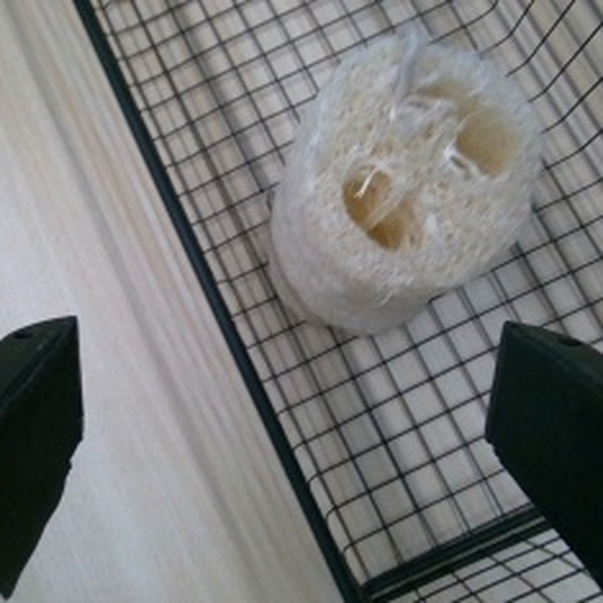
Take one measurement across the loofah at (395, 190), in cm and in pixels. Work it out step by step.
Real span ≈ 5.8 cm
Edge pixels: (296, 141), (507, 246)
Span in the image = √((507 − 296)² + (246 − 141)²) = 236 px
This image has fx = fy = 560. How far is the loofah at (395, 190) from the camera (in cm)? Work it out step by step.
Depth = focal length × real span ÷ span in the image = 560 × 5.8 ÷ 236 = 13.8 cm
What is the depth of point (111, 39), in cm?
23.4
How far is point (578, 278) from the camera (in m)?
0.21
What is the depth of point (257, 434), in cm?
20.6
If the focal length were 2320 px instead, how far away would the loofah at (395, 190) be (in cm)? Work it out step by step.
Depth = focal length × real span ÷ span in the image = 2320 × 5.8 ÷ 236 = 57.0 cm
